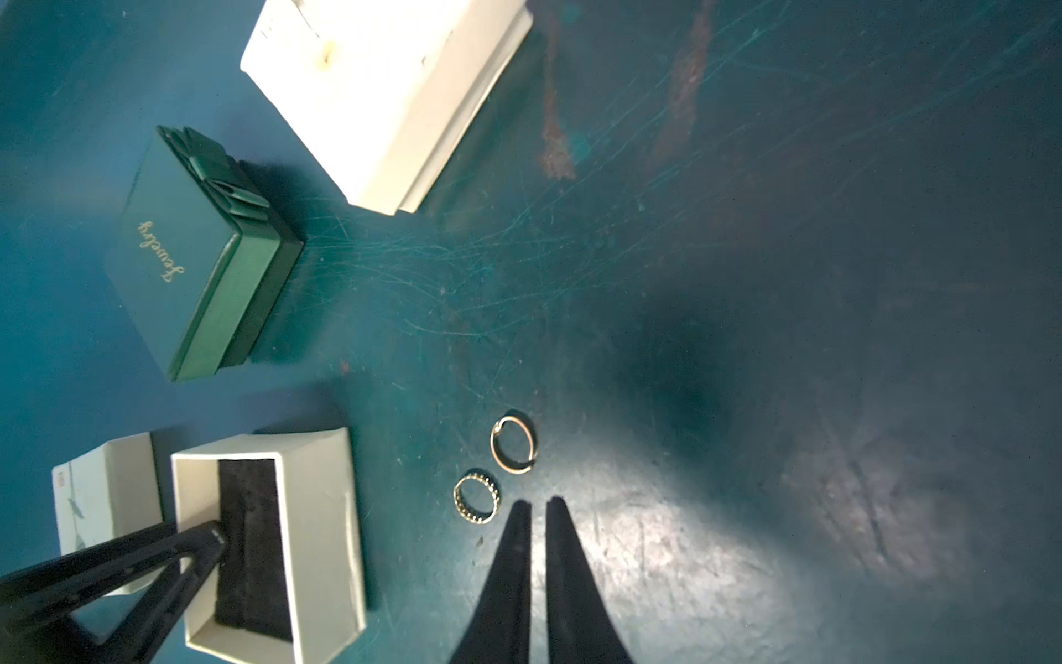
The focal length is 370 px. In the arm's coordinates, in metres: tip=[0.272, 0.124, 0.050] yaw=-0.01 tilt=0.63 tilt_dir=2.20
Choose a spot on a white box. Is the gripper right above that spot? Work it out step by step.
White box: at (311, 457)
Where the gripper would land: (592, 475)
Gap right in the picture ≈ -0.118 m
Gap up in the picture ≈ -0.004 m
Picture right, in the arm's axes = (cos(yaw), sin(yaw)) = (cos(-0.01), sin(-0.01)) = (1.000, -0.010)
Picture up, in the arm's axes = (-sin(yaw), cos(yaw)) = (0.010, 1.000)
Move = gap right · picture right + gap up · picture up = -0.118 · (1.000, -0.010) + (-0.004) · (0.010, 1.000) = (-0.118, -0.003) m
Goal = tip + move = (0.272, 0.124) + (-0.118, -0.003) = (0.154, 0.121) m
Length of the move = √((-0.118)² + (-0.003)²) = 0.118 m
Lined up (within 0.02 m)? 0.118 ≥ 0.02, so no
